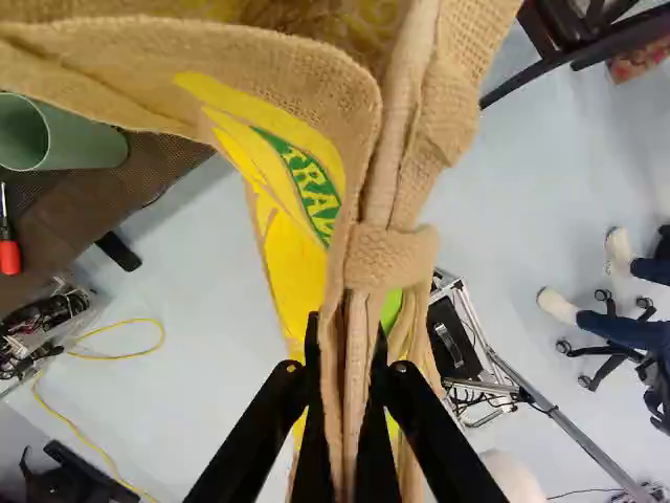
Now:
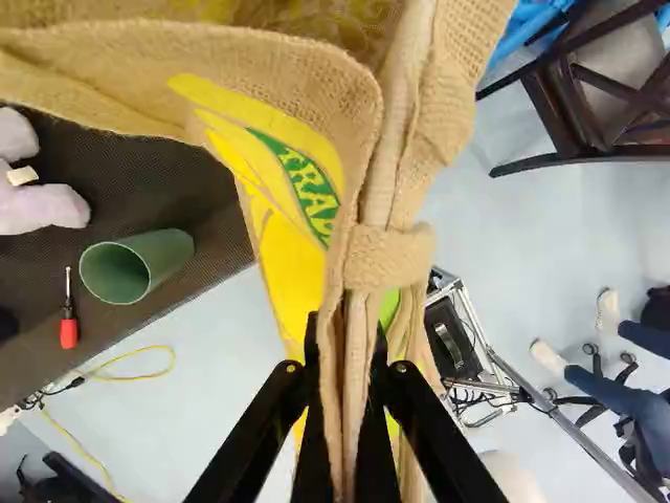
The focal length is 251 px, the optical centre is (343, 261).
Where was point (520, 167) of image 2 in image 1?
[511, 86]
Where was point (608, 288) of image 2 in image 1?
[616, 227]
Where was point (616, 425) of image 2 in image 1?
[637, 369]
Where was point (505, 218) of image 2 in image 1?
[497, 156]
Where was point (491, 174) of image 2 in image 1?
[482, 104]
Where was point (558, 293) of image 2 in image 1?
[563, 236]
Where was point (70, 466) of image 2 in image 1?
[73, 456]
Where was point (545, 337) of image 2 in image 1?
[553, 285]
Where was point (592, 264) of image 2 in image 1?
[596, 202]
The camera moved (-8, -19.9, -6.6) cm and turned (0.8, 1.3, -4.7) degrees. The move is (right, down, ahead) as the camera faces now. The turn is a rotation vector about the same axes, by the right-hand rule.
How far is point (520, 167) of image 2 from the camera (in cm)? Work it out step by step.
In image 1: (511, 86)
Lens distortion: small
With the camera's turn undone = (511, 86) rotated by (-0.8, -1.3, 4.7) degrees = (515, 107)
Shift in y = 107 − 167 = -60 px
Pixels from centre = 107 − 261 = -154 px
Depth = (focal length × move down − pixels from centre × move ahead) ÷ shift = (251 × (-19.9) − (-154) × (-6.6)) ÷ (-60) = (-4994.9 − 1016.4) ÷ (-60) = -6011.3 ÷ (-60) = 100.2 cm
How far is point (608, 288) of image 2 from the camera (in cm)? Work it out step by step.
In image 1: (616, 227)
Lens distortion: too large to triangulate
Estimated depth ≈ 141.3 cm
